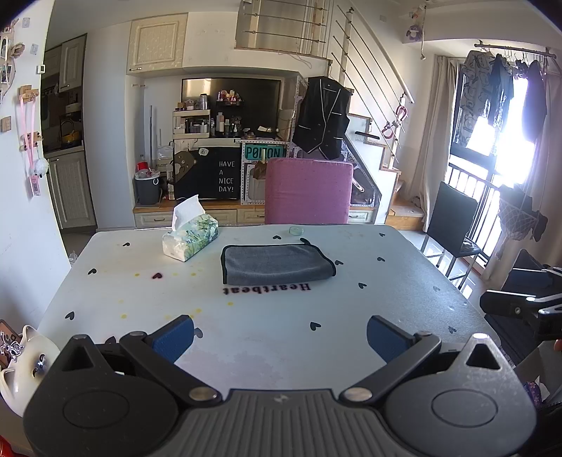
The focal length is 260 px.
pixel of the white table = x=267, y=327
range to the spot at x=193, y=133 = 196 cm
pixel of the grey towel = x=276, y=264
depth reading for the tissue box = 69 cm
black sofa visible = false
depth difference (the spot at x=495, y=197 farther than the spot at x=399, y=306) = 136 cm
